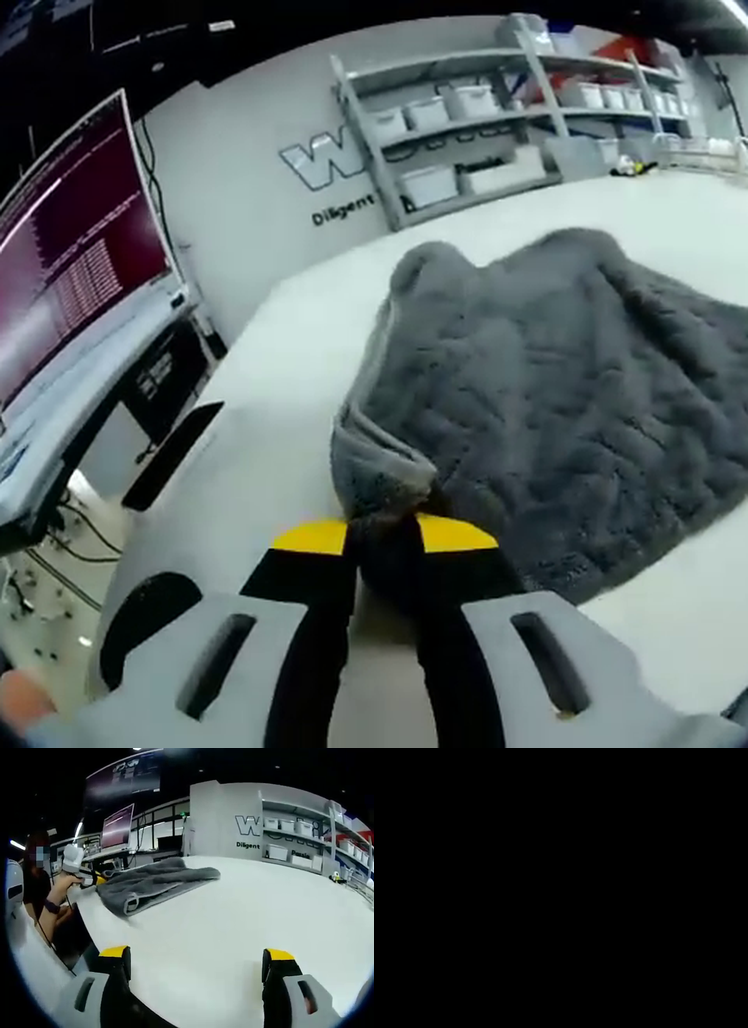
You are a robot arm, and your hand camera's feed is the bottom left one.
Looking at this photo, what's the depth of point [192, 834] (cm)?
roughly 265.7 centimetres
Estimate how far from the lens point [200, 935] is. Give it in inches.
roughly 6.5 inches
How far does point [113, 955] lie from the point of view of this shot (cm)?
roughly 7.8 centimetres
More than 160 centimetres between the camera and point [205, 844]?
yes
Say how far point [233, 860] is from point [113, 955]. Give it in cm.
roughly 101.5 centimetres
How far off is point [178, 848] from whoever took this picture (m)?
roughly 2.776 metres
